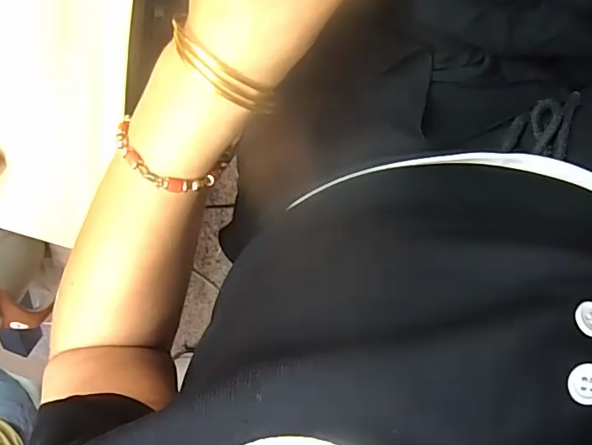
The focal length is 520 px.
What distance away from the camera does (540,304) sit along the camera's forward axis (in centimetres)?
15.1

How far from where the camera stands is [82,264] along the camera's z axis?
0.854 feet

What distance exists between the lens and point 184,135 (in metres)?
0.22

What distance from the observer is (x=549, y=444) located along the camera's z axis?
0.411ft

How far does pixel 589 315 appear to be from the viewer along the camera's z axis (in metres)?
0.15

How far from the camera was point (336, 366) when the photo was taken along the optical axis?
14.1 cm

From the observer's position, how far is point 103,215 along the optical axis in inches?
10.04

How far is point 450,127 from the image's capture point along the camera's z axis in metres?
0.26
